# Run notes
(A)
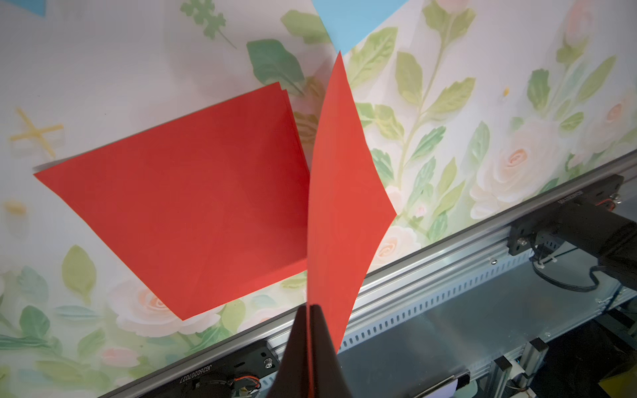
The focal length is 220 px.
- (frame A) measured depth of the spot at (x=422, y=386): 518 mm
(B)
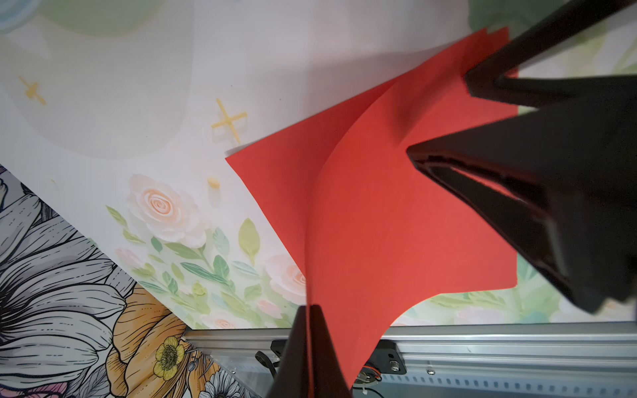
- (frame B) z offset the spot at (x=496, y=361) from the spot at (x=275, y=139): 85 mm
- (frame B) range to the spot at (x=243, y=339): 384 mm
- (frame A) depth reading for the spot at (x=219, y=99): 174 mm
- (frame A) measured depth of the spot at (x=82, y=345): 242 mm
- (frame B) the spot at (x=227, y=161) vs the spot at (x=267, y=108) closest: the spot at (x=267, y=108)
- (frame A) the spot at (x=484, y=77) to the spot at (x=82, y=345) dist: 497 mm
